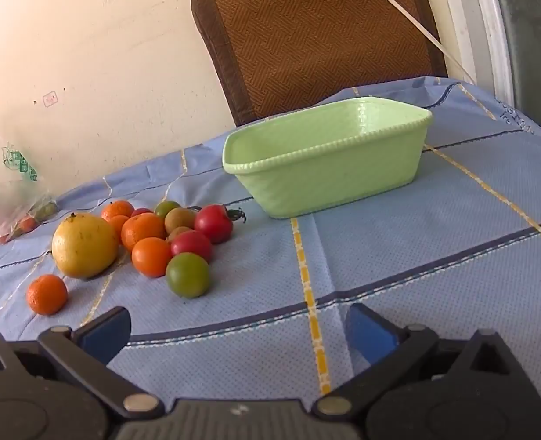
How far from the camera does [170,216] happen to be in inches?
10.48

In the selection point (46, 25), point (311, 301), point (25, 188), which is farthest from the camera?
point (25, 188)

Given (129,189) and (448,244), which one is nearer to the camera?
(448,244)

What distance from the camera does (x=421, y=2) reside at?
0.428m

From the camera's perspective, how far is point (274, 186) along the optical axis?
234 millimetres

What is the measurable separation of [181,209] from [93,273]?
9.7 cm

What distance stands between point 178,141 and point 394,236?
451 mm

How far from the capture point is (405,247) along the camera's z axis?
18.9cm

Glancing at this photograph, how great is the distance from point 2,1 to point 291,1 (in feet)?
1.865

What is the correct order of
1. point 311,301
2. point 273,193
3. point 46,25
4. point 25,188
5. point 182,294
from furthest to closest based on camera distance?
point 25,188, point 46,25, point 273,193, point 182,294, point 311,301

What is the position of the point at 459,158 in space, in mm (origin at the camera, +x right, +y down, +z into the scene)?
(182, -59, 272)

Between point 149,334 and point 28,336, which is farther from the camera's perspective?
point 28,336

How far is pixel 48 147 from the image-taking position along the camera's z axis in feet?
1.756

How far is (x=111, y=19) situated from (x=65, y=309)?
483 mm

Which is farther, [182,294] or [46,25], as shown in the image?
[46,25]

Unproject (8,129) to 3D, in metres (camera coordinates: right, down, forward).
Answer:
(-0.540, -0.199, 0.506)

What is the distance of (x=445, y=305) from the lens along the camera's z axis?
14.3 cm

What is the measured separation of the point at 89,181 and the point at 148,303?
0.481 meters

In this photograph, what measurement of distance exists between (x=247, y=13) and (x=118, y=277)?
0.418 m

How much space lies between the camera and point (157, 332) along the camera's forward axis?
178 mm

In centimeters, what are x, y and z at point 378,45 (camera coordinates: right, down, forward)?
(18.3, -28.5, 46.3)

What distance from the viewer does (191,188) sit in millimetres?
381

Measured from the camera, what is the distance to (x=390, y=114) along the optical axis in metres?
0.309
